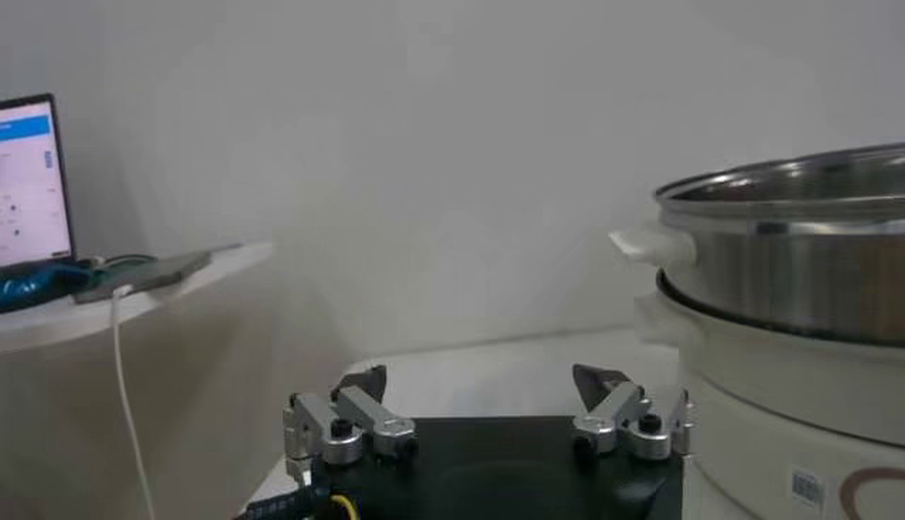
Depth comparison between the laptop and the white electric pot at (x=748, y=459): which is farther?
laptop
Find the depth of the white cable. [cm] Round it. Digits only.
37
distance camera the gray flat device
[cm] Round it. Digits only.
41
